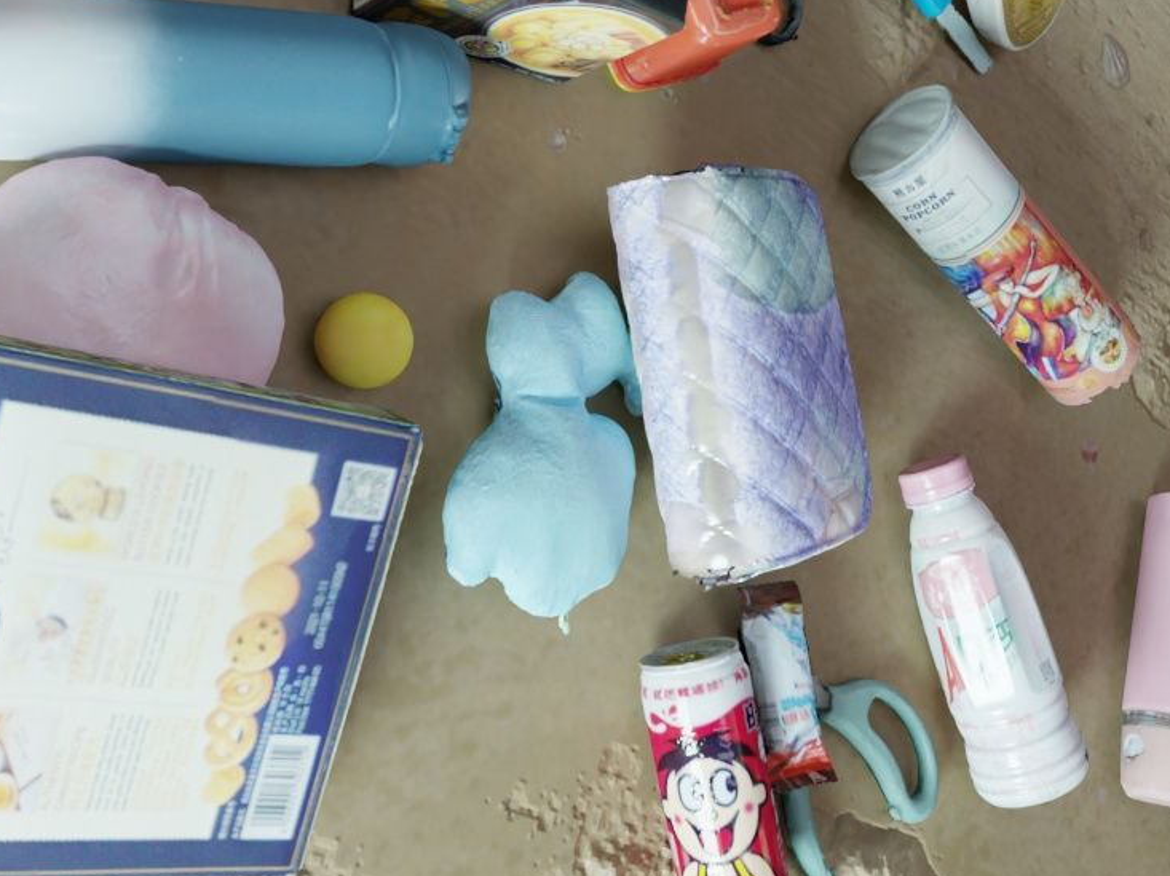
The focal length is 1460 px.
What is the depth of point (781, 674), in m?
0.73
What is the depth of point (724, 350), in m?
0.68
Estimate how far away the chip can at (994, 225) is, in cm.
87.6
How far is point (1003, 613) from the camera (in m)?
0.80
